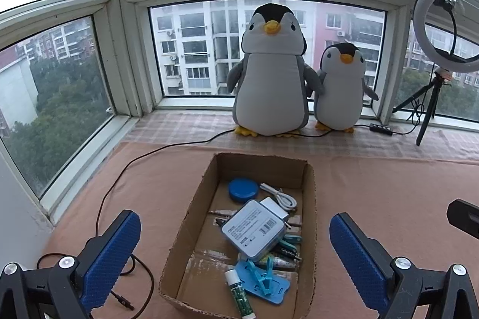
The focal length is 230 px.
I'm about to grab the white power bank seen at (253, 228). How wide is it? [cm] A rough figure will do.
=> 7 centimeters wide.
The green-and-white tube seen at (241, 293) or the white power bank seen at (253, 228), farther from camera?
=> It would be the white power bank.
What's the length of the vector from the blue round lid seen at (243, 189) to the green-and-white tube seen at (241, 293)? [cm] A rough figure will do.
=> Straight line: 18 centimeters.
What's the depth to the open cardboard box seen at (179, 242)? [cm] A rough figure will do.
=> The open cardboard box seen at (179, 242) sits about 28 centimeters away.
